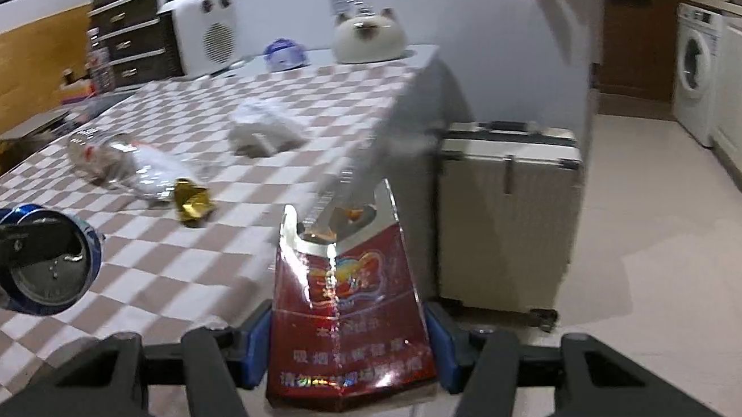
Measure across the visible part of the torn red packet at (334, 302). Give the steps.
Physical size ~ 4.4 cm
Endpoints: (272, 317), (413, 283)
Apparent size = sqrt((413 - 272)**2 + (317 - 283)**2) = 145 px
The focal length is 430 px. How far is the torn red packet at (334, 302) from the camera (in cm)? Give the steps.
Depth = focal length * physical size / apparent size = 430 * 4.4 / 145 = 13.0 cm
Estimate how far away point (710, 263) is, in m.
1.178
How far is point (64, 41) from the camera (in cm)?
123.2
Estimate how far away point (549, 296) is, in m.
1.080
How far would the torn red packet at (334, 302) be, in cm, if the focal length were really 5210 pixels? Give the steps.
Depth = focal length * physical size / apparent size = 5210 * 4.4 / 145 = 158.1 cm
